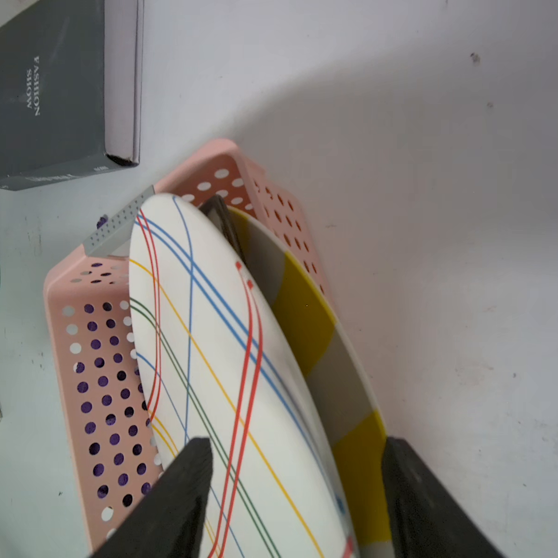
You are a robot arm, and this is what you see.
how far should the hand go to the side and up or down to be in front of the grey book at (61, 61)
=> Needs 0.242 m left and 0.130 m up to point at the grey book at (61, 61).
distance camera the grey book at (61, 61)
=> About 0.323 m.
